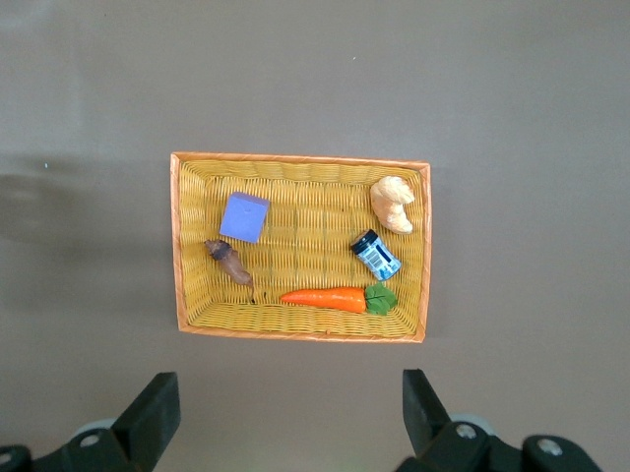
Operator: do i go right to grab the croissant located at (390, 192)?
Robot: yes
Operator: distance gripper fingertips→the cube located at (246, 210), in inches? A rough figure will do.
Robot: 17 inches
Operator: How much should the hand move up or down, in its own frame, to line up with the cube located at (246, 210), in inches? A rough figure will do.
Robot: up by 2 inches
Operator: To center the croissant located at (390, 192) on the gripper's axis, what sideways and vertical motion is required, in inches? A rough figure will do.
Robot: right by 5 inches, up by 3 inches
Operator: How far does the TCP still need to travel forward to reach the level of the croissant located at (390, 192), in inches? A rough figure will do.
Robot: 16 inches
